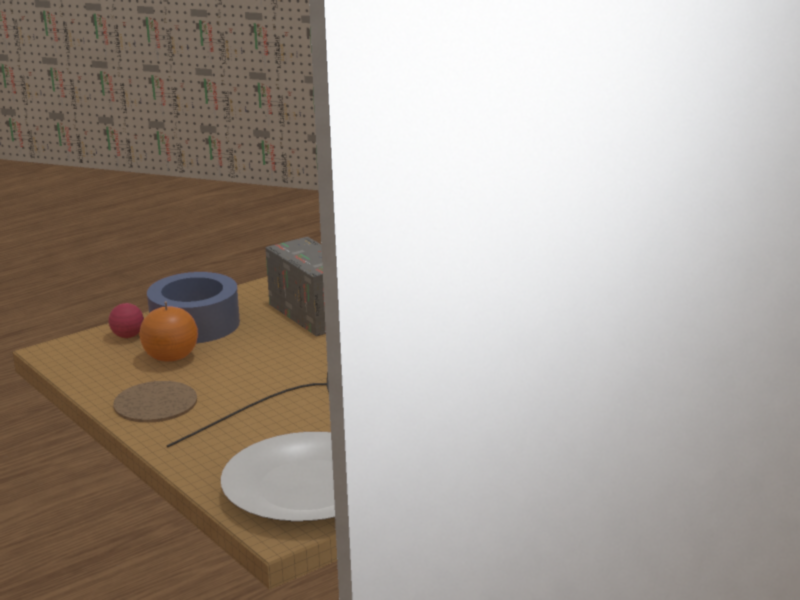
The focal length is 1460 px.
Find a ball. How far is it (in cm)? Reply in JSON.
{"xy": [125, 320], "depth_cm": 176.1}
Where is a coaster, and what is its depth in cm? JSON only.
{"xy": [155, 401], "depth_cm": 162.4}
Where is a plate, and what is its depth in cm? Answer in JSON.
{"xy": [284, 477], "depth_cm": 146.6}
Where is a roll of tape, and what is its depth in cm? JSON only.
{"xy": [200, 301], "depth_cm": 176.4}
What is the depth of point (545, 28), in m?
1.127
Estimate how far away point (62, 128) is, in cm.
526.8
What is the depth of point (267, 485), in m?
1.453
